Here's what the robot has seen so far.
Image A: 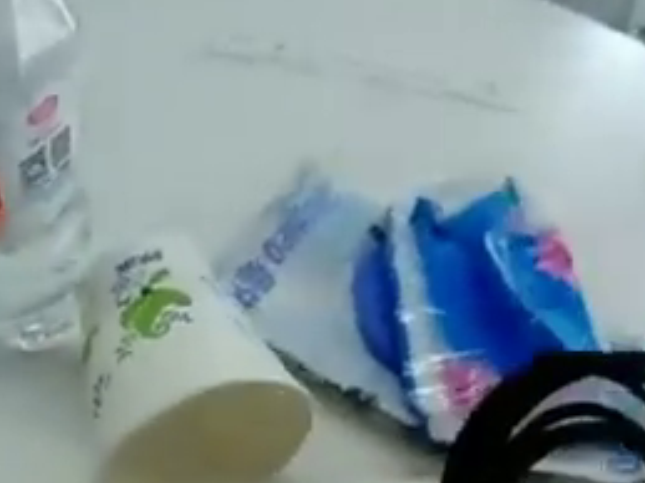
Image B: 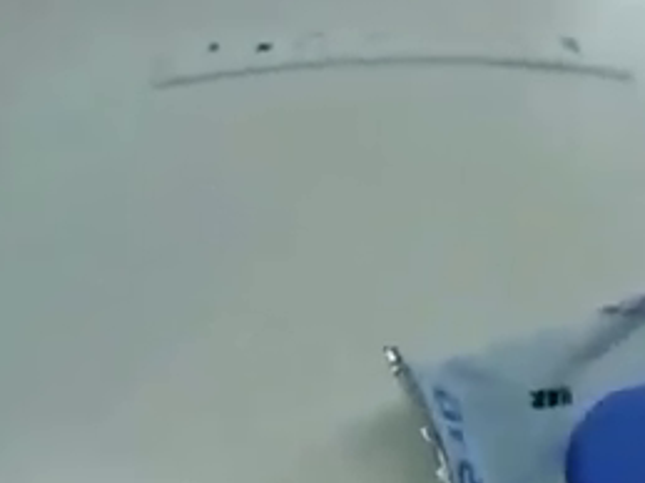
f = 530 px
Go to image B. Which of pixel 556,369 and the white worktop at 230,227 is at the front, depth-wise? Pixel 556,369.
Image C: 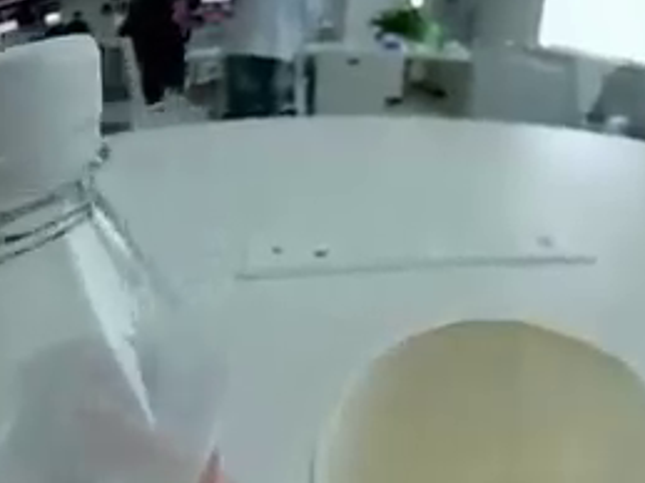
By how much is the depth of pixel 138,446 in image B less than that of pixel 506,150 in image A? 24.5 cm.
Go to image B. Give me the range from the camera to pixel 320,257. Roughly 19.1 cm.
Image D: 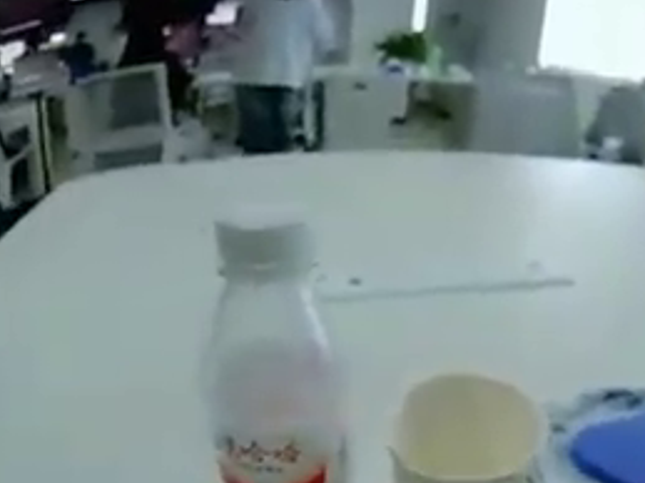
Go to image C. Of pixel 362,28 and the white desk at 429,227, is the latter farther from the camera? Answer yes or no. No.
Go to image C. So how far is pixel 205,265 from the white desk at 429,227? Roughly 19.5 cm.
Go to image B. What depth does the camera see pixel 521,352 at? Roughly 14.9 cm.
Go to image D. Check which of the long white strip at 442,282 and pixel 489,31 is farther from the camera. Pixel 489,31.
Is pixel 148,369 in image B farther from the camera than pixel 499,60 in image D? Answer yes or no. No.
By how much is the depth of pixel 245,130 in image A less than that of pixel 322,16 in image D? 227.4 cm.
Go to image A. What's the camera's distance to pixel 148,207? Roughly 27.5 cm.
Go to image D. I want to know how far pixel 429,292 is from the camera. Roughly 49.4 cm.
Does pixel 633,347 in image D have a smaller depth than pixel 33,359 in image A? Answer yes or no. No.
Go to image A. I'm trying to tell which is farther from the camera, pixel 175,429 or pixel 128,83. Pixel 128,83.
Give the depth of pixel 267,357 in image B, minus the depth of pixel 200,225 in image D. -51.8 cm.
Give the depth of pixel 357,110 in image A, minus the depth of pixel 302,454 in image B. 24.5 cm.
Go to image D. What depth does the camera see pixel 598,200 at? Roughly 81.3 cm.
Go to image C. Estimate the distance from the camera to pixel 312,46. Roughly 295.6 cm.
